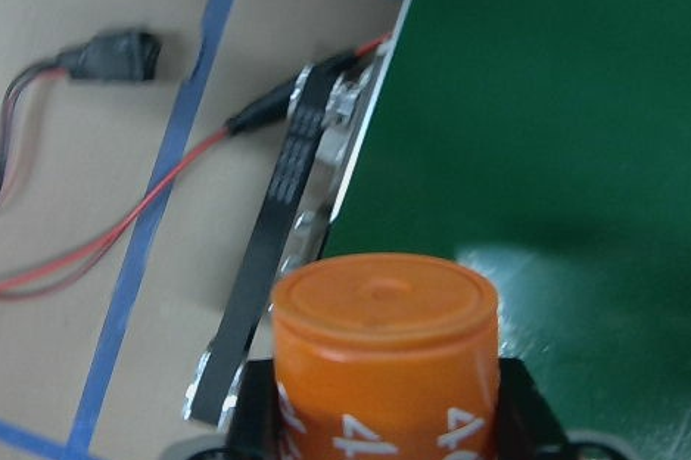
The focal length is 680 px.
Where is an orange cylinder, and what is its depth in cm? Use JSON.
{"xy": [385, 335], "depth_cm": 12.5}
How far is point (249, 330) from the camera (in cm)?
22.3
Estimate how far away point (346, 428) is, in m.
0.13
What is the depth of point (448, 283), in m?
0.15
